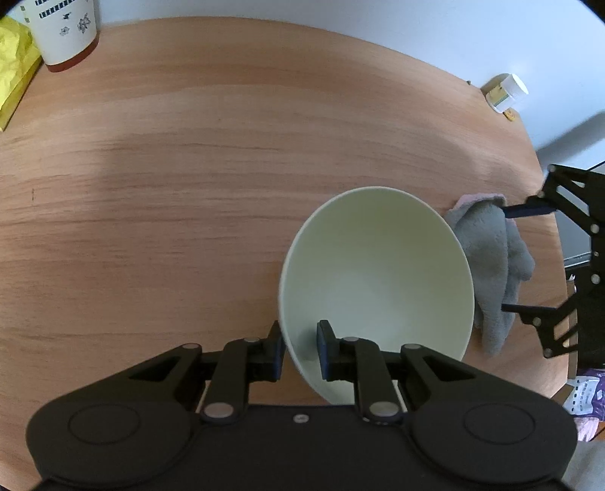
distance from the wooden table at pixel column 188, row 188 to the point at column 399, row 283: 14.9cm
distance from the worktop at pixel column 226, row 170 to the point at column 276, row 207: 4.5cm
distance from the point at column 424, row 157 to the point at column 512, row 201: 15.7cm
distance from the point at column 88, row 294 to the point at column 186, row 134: 13.4cm
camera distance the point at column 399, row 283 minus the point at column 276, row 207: -3.6cm
